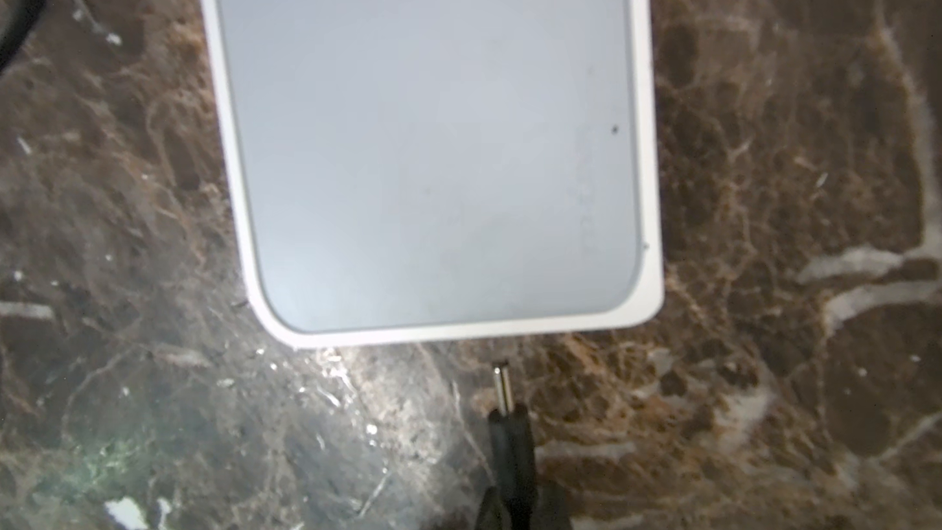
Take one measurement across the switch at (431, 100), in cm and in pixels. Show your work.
Real size: about 7.1 cm
Edge pixels: (218, 112), (653, 89)
Size in pixels = sqrt((653 - 218)^2 + (112 - 89)^2) = 436 px
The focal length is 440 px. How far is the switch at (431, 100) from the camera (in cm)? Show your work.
Distance from the camera = focal length * real size / size in pixels = 440 * 7.1 / 436 = 7.2 cm
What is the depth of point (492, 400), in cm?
9.6
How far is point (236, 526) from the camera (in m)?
0.105
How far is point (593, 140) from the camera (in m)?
0.068
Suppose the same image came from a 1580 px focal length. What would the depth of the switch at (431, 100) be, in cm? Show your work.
Distance from the camera = focal length * real size / size in pixels = 1580 * 7.1 / 436 = 25.7 cm
